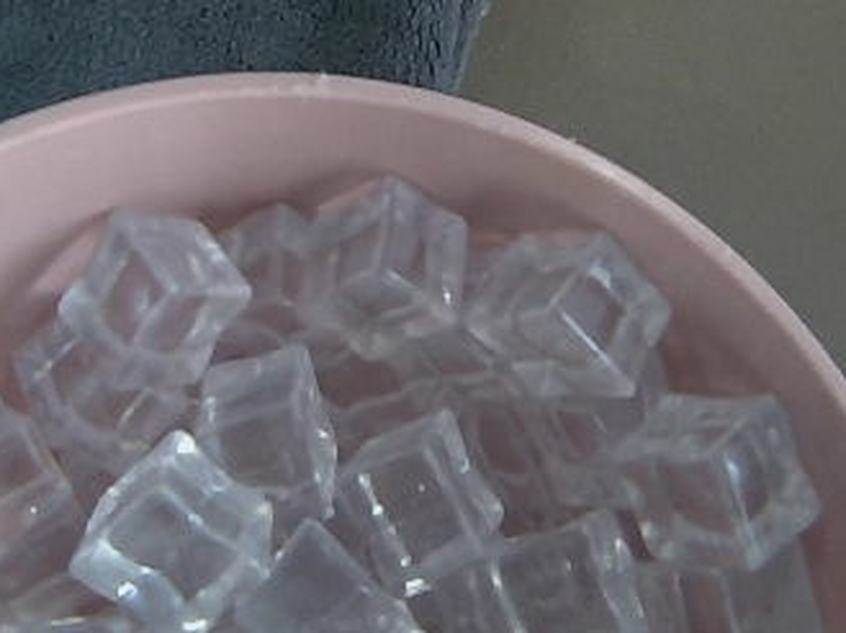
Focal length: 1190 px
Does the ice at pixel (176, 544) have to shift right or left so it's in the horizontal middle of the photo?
Right
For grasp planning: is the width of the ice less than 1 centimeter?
No
